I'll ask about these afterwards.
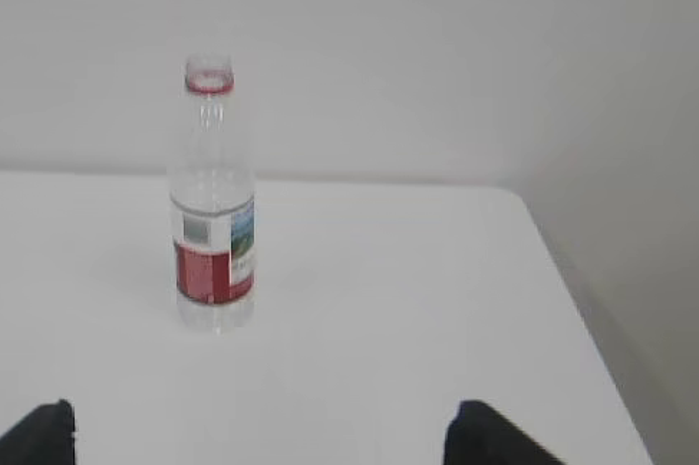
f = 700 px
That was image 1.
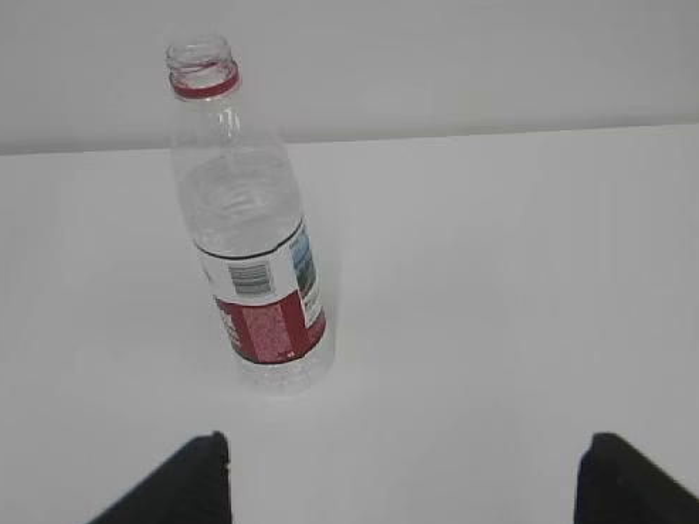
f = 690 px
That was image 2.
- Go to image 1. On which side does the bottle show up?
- Left
